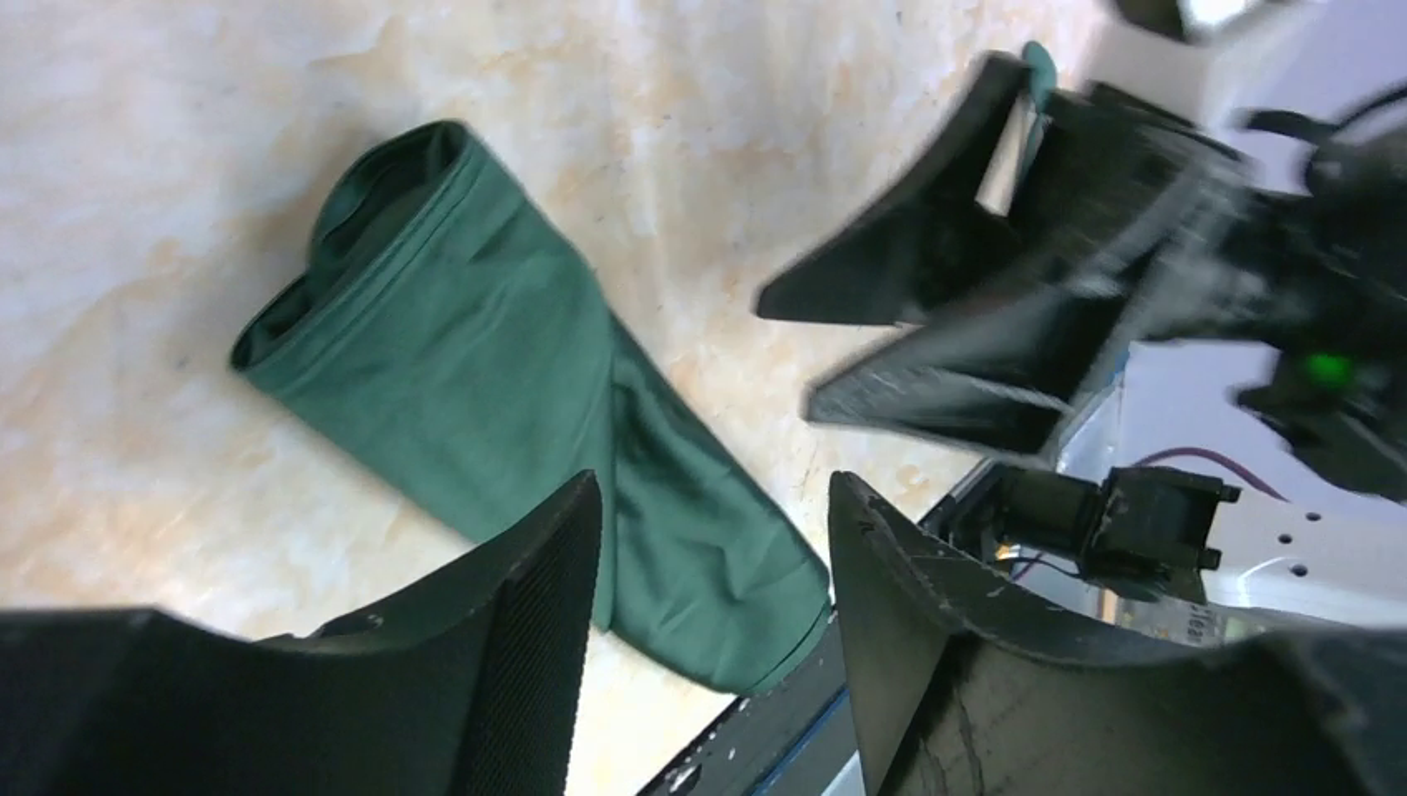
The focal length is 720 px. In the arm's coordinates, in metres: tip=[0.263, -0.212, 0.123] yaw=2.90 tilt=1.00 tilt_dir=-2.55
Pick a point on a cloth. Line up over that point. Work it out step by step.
Cloth: at (442, 347)
Where the gripper would land: (474, 414)
Error right in the picture ≈ -0.011 m
Error up in the picture ≈ 0.022 m
Picture right, in the arm's axes = (cos(yaw), sin(yaw)) = (cos(2.90), sin(2.90)) = (-0.971, 0.239)
Picture up, in the arm's axes = (-sin(yaw), cos(yaw)) = (-0.239, -0.971)
Move = error right × picture right + error up × picture up = -0.011 × (-0.971, 0.239) + 0.022 × (-0.239, -0.971) = (0.005, -0.024) m
Goal = tip + move = (0.263, -0.212) + (0.005, -0.024) = (0.268, -0.236) m
Distance to move = √(0.005² + (-0.024)²) = 0.025 m
Lined up to begin with (within 0.02 m)? 0.025 ≥ 0.02, so no
